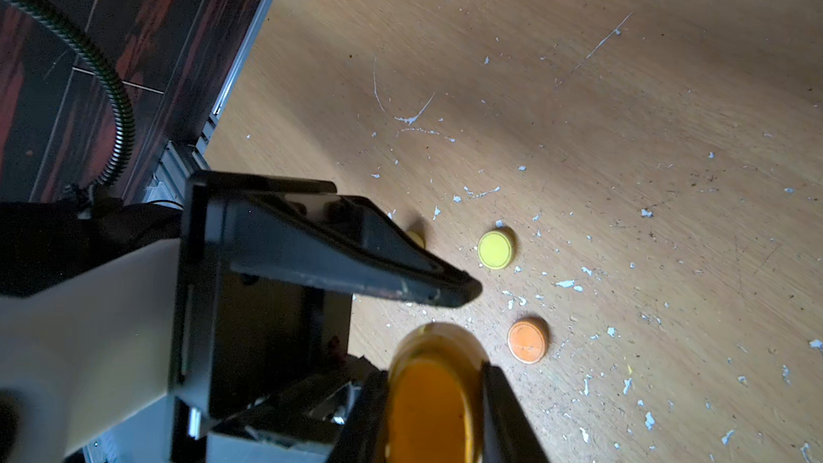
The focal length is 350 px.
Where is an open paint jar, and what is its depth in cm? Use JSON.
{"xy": [430, 421], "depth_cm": 8.1}
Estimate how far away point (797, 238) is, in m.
0.229
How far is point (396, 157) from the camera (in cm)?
39.1
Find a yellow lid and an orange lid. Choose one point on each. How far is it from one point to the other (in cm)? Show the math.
Yellow lid: pixel (496, 249), depth ≈ 31.8 cm
Orange lid: pixel (527, 341), depth ≈ 29.9 cm
Difference in the image plane ≈ 7.3 cm
Depth difference = 31.8 - 29.9 = 1.9 cm
Total distance = √(difference in the image plane² + depth difference²) = √(7.3² + 1.9²) = 7.5 cm
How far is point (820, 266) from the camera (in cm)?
22.3
